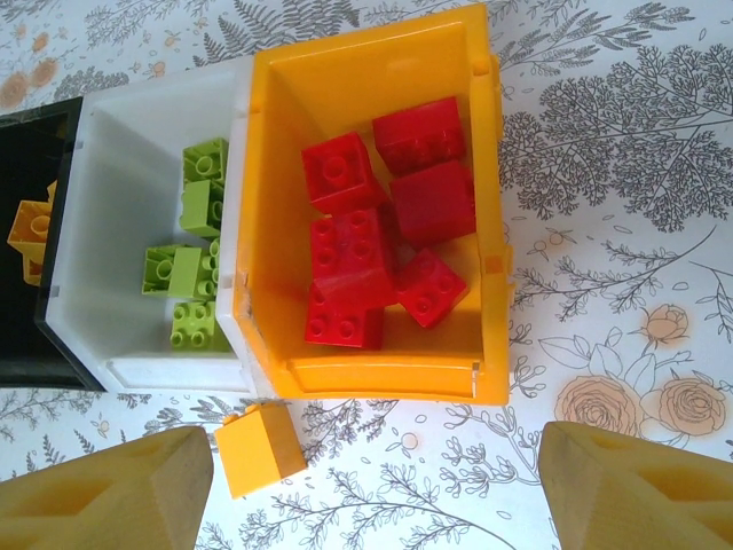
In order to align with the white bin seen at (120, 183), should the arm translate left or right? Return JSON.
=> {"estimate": "left"}
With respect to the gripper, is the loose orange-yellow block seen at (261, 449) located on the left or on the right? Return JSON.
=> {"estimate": "left"}
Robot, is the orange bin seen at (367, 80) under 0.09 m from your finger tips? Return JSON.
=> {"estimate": false}
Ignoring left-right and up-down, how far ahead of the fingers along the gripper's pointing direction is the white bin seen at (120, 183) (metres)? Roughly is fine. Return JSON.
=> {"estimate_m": 0.21}
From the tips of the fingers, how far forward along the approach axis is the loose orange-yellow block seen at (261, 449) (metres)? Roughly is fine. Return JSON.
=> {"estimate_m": 0.11}
